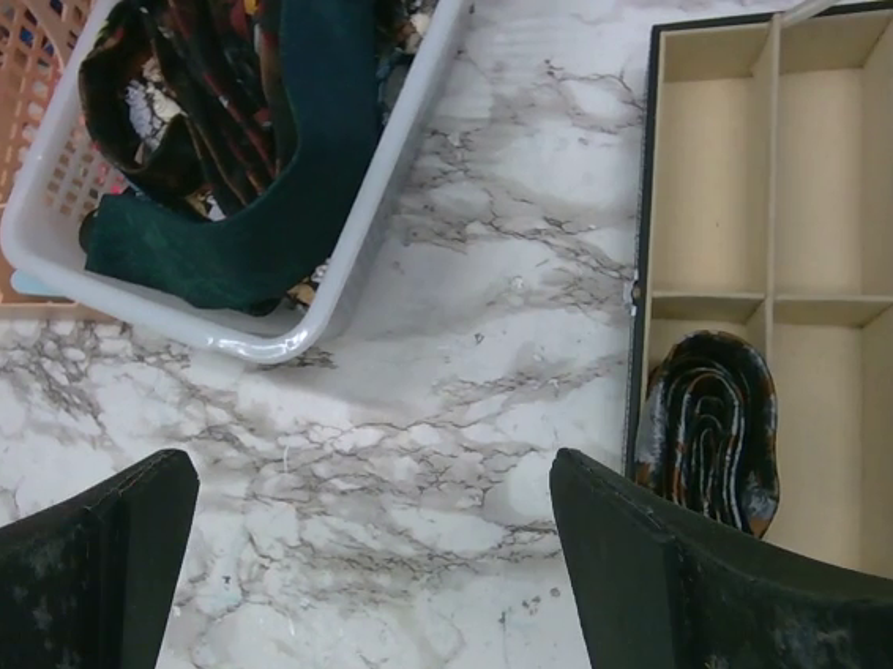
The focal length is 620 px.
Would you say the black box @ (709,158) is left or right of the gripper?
right
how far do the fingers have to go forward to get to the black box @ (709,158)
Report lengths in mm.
268 mm
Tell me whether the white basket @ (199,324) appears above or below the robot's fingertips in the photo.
above
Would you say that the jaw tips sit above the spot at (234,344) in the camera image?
no
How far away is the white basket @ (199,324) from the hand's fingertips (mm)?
239 mm
